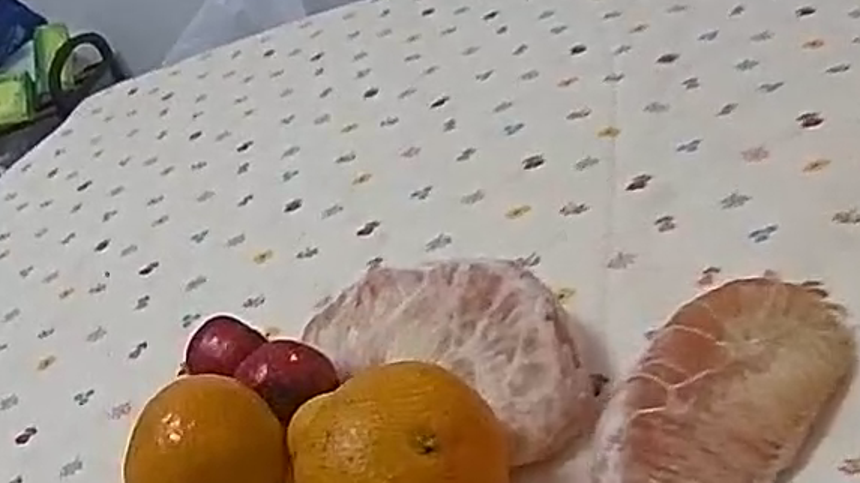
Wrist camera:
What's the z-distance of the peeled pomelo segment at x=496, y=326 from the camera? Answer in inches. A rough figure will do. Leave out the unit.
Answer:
10
